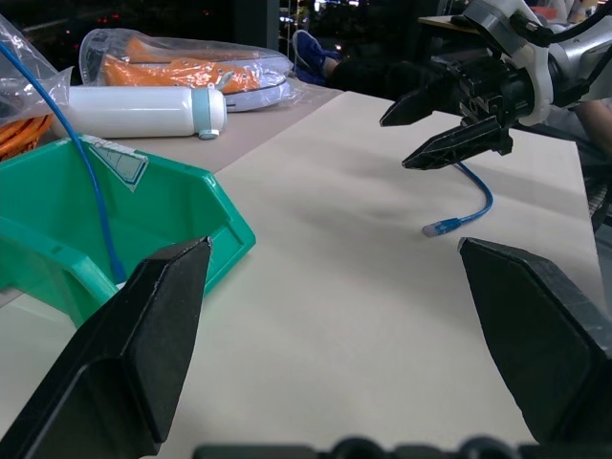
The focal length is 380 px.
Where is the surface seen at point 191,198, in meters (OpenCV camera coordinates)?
(-0.081, -0.023, 0.271)

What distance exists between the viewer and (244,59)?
1.913ft

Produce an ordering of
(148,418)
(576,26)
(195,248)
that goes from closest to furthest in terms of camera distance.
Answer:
1. (148,418)
2. (195,248)
3. (576,26)

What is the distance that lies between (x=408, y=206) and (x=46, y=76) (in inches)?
15.12

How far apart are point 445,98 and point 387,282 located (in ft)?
0.58

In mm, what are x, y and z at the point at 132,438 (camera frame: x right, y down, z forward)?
(-30, 37, 65)

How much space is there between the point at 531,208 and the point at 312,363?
1.021 feet

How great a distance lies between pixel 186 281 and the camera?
0.274ft

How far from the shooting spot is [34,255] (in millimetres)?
197

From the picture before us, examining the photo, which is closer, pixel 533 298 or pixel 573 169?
pixel 533 298

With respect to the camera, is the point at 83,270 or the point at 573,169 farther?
the point at 573,169

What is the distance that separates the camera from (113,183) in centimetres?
29.1

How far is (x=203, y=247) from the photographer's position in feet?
0.31

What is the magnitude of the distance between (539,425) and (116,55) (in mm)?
629

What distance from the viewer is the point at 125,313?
0.07 meters

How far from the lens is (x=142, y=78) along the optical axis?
50.2 cm

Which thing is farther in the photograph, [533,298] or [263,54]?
[263,54]

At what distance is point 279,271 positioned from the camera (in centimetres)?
29.9

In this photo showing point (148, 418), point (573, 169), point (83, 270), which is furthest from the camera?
point (573, 169)

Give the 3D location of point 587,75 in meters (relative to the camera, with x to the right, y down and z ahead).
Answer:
(0.222, -0.122, 0.289)

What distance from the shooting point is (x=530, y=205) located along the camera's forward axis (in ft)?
1.33

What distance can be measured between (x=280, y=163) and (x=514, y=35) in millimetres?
261

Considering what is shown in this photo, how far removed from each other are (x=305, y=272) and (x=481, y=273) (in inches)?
8.34
